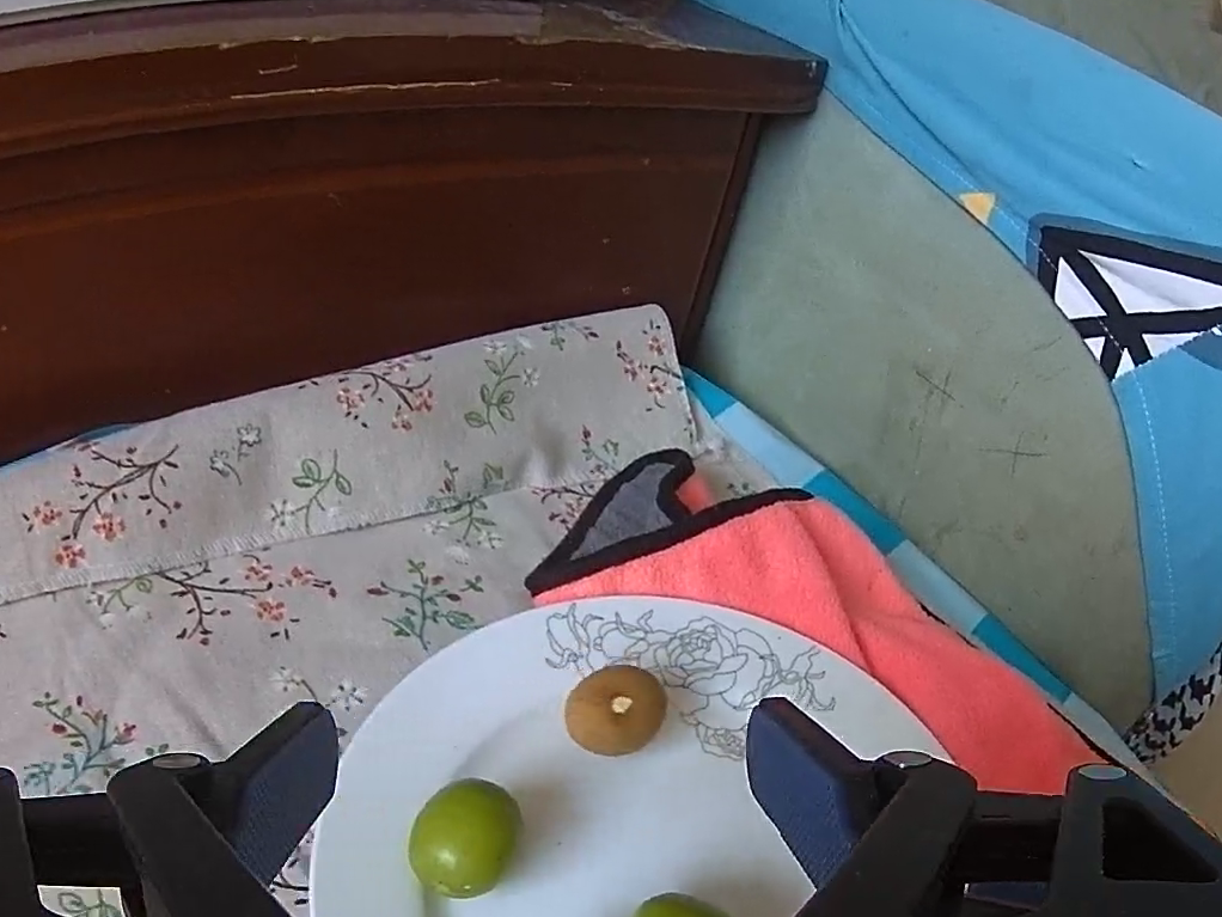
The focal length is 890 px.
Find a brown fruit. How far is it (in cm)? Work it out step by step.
Pixel: (613, 707)
Edge pixels: (579, 747), (652, 674)
Apparent span = sqrt((652 - 579)**2 + (747 - 674)**2) = 103 px
Actual span ~ 3.1 cm
Distance = focal length * actual span / apparent span = 890 * 3.1 / 103 = 26.8 cm
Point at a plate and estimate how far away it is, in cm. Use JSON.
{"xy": [665, 821], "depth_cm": 25.3}
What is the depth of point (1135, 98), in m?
0.27
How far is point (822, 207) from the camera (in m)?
0.41
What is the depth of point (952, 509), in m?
0.39
